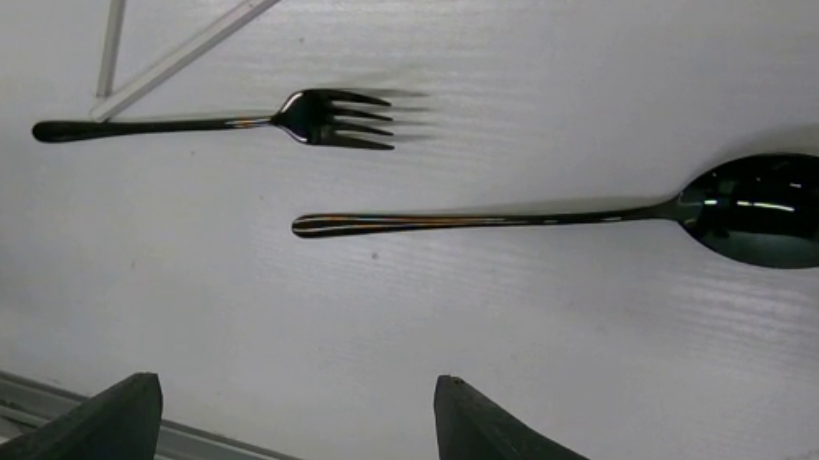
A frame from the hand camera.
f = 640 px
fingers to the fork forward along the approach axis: 6 inches
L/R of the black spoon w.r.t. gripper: Right
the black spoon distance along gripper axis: 3 inches
